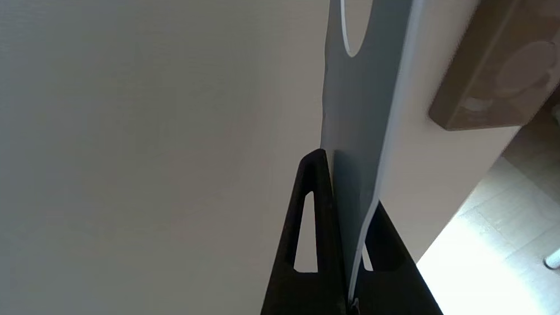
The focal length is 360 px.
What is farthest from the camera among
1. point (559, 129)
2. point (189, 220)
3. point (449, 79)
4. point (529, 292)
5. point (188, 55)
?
point (559, 129)

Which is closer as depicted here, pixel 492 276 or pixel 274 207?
pixel 274 207

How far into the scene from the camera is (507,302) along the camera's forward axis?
106.6cm

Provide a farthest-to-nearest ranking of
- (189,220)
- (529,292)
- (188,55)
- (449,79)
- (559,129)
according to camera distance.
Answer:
(559,129) → (529,292) → (189,220) → (449,79) → (188,55)

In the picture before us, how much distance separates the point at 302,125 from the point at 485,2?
0.12 meters

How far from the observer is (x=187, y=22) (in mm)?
172

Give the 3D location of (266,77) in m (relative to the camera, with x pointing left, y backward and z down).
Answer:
(0.007, -0.205, -0.044)

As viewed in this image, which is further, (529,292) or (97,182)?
(529,292)

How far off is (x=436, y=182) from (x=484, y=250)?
3.417 feet

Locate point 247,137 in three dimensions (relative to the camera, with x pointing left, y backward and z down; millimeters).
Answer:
(21, -237, -12)

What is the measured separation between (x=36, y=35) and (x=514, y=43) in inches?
9.50

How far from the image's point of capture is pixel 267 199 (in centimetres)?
29.4

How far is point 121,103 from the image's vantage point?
197 mm

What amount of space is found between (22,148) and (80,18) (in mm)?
89

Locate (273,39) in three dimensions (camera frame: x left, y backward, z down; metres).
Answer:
(0.003, -0.188, -0.060)

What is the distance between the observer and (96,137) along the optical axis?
0.690ft

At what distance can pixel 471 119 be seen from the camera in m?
0.24

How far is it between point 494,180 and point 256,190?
4.574ft

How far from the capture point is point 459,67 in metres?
0.23

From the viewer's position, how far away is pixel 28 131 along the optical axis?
197 mm

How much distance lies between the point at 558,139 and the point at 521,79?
1704 millimetres

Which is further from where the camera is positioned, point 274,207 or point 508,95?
point 274,207

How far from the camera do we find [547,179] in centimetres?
140.1
